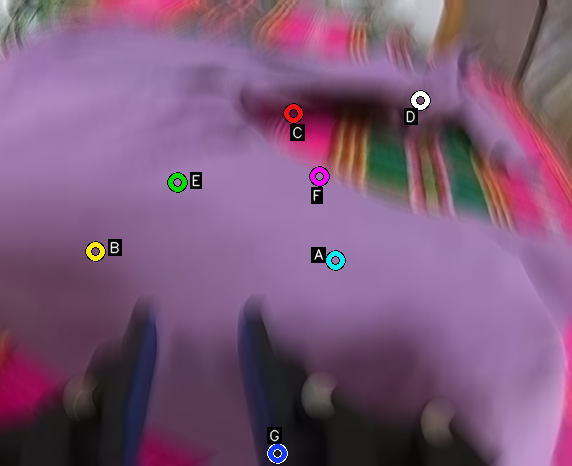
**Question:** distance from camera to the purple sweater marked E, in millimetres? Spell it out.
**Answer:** Two hundred thirty-two millimetres.

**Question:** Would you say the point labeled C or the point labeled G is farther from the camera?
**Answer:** The point labeled C.

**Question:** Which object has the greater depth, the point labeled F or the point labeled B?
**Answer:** The point labeled F.

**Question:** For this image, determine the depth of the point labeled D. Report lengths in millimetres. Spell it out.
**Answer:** Three hundred five millimetres.

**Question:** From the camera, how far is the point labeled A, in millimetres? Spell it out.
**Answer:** Two hundred four millimetres.

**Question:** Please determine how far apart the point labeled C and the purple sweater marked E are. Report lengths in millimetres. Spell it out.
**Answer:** One hundred forty-seven millimetres.

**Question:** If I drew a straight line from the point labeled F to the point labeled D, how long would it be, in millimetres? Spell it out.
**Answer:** One hundred twenty-two millimetres.

